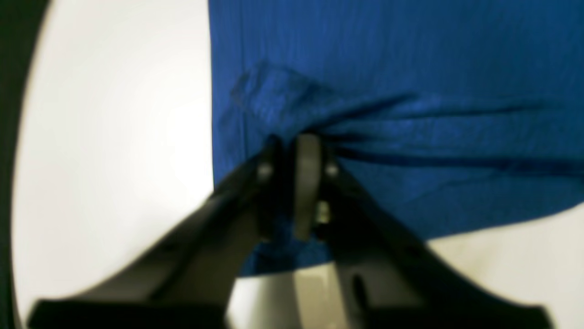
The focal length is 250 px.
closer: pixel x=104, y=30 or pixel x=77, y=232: Pixel x=77, y=232
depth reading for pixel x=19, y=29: 5.9 inches
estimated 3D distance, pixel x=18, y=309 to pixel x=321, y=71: 8.2 inches
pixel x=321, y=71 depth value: 5.8 inches
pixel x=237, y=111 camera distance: 5.6 inches
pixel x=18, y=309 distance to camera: 4.9 inches
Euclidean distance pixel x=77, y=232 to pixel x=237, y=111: 4.3 inches
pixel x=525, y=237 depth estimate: 5.8 inches
